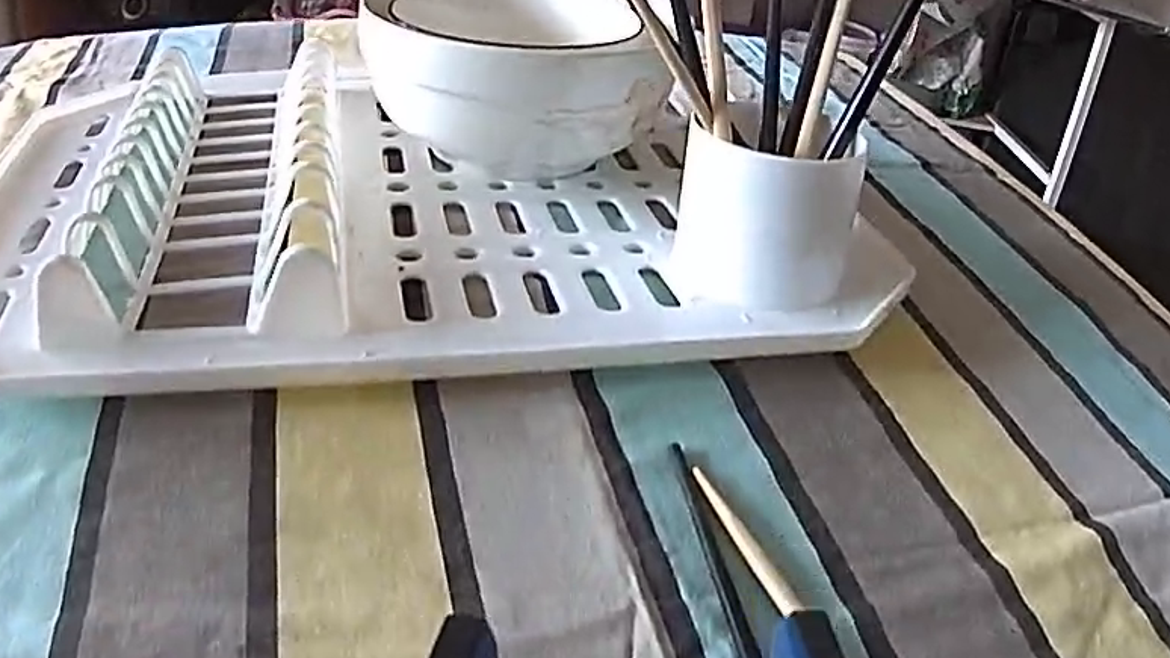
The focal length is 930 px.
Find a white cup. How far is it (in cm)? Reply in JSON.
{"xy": [764, 229], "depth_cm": 32.2}
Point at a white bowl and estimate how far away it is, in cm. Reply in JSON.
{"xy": [529, 71], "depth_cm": 34.8}
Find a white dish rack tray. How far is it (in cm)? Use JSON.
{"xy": [176, 229], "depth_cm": 34.6}
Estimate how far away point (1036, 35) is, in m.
1.58
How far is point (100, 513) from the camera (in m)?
0.23
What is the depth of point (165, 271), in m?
0.32
